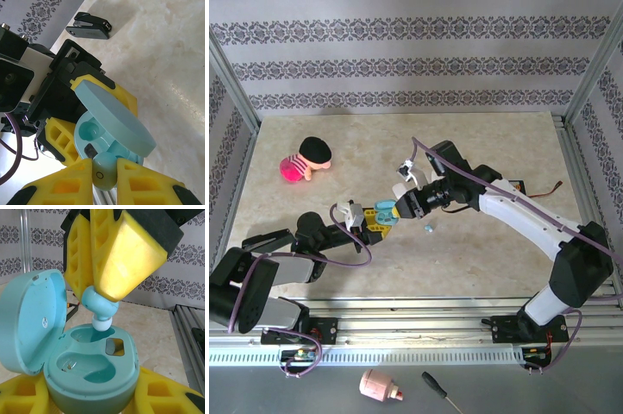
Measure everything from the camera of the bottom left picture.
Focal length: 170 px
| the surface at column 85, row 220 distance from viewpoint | 11.4 cm |
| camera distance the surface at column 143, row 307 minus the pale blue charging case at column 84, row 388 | 60.8 cm |
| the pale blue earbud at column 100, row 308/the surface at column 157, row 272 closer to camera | the pale blue earbud at column 100, row 308 |
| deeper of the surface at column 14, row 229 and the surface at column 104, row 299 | the surface at column 14, row 229 |
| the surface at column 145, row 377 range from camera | 7.3 cm |
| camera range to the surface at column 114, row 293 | 8.6 cm |
